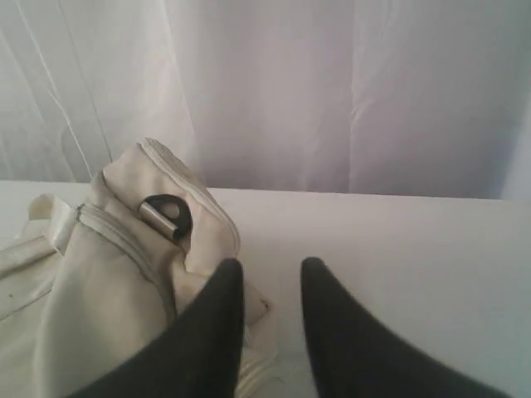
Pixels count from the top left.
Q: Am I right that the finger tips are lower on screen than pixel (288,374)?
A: no
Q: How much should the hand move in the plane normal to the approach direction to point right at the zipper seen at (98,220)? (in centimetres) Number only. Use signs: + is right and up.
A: (-12.6, -6.3)
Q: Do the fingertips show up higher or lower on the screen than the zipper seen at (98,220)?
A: lower
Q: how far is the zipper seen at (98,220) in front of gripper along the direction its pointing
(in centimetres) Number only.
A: 18.4
